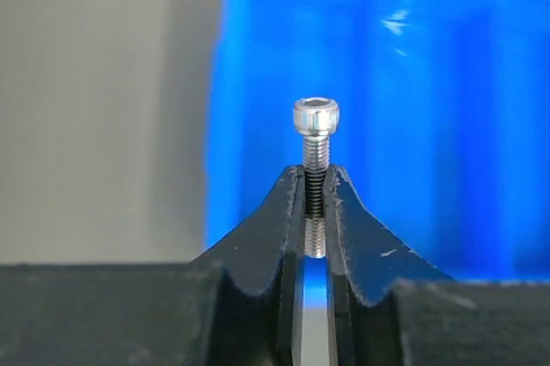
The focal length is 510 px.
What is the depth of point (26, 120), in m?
0.316
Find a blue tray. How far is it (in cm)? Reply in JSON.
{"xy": [528, 133], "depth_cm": 38.3}
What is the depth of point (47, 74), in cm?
32.4
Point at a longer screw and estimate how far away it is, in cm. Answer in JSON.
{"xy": [314, 113], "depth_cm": 12.4}
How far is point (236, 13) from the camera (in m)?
0.272
